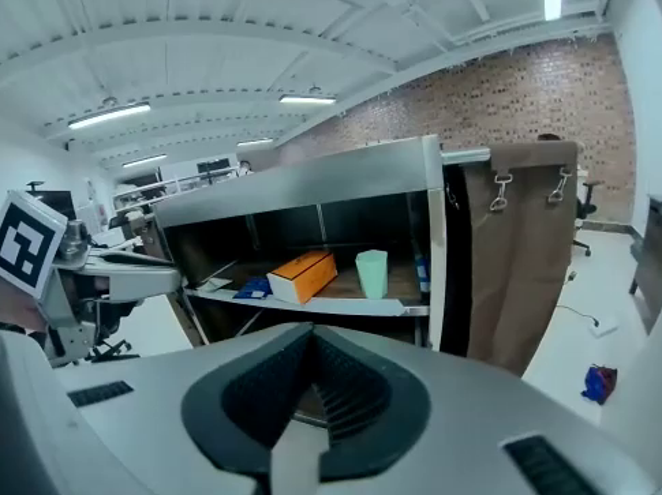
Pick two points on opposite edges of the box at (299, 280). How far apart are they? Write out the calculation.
Physical size ~ 17.0 cm
Endpoints: (273, 294), (333, 262)
Size in the image = sqrt((333 - 273)**2 + (294 - 262)**2) = 68 px
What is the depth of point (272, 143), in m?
5.98
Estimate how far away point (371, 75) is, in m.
3.34
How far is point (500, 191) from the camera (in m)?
0.27
